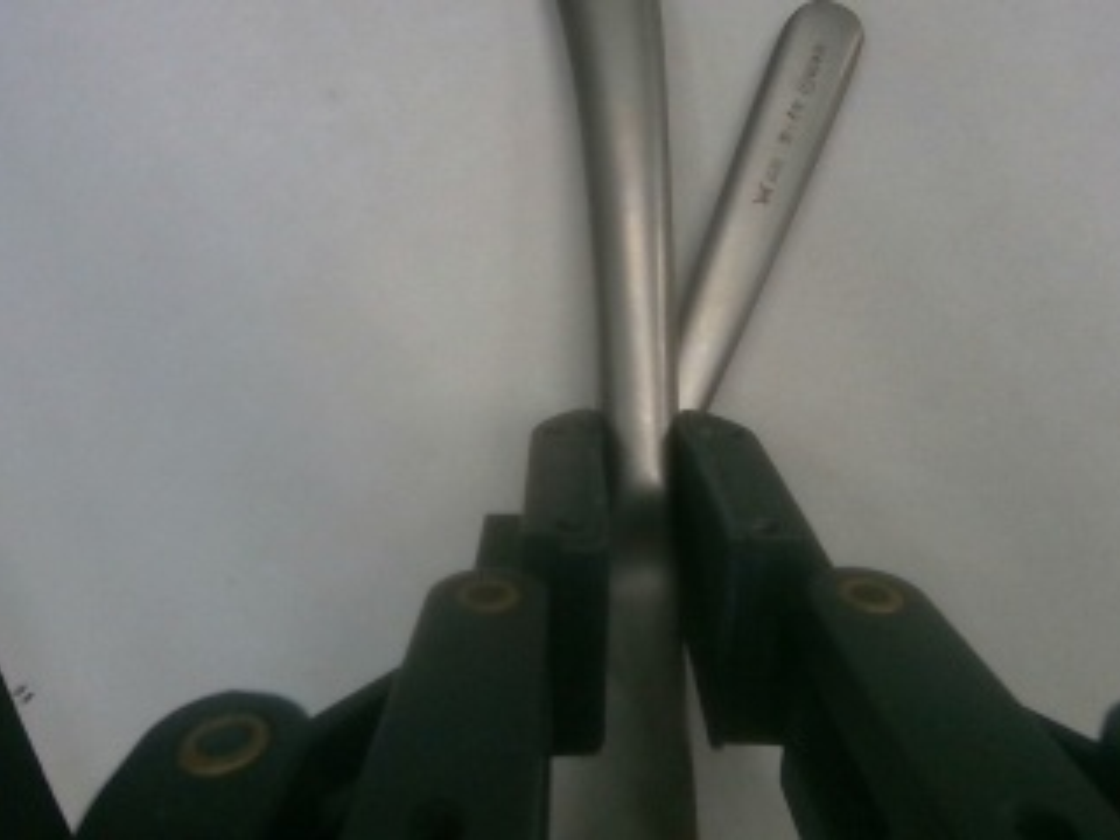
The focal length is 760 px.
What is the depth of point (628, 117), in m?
0.100
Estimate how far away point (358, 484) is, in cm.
11.9
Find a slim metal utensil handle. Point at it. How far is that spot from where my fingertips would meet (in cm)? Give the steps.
Where the fingertips would meet: at (629, 464), depth ~ 11.2 cm
Slim metal utensil handle: at (813, 54), depth ~ 12.4 cm
Ahead = object depth - fingertip depth = 12.4 - 11.2 = 1.2 cm
Right of the fingertips ~ 3.1 cm
Down from the fingertips ~ -6.6 cm
Total distance = sqrt(ahead**2 + right**2 + down**2) = sqrt(1.2**2 + 3.1**2 + (-6.6)**2) = 7.4 cm
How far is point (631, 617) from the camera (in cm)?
9.1
